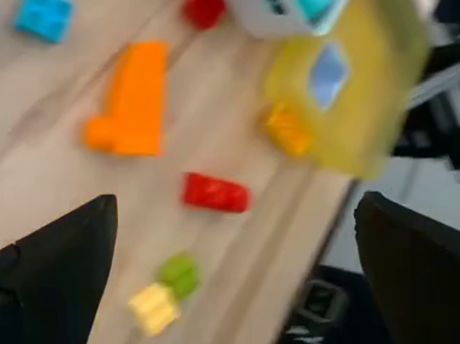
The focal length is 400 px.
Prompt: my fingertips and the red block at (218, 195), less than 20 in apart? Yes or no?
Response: Yes.

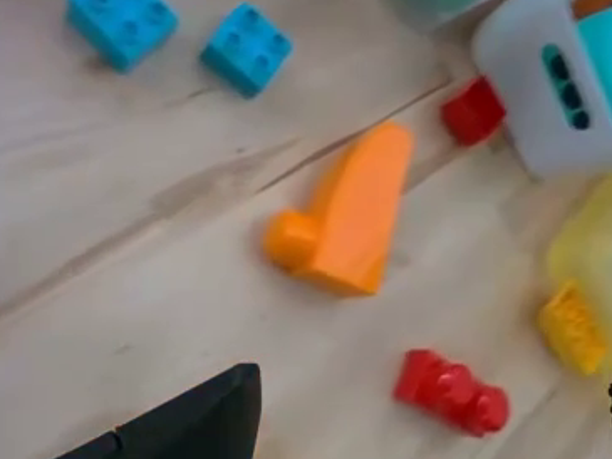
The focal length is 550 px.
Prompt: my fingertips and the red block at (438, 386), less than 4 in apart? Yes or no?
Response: No.

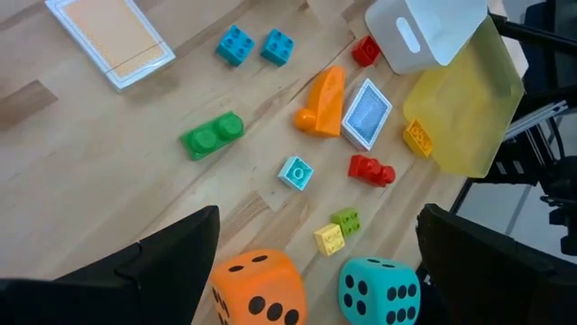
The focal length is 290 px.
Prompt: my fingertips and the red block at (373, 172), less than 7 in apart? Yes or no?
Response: No.

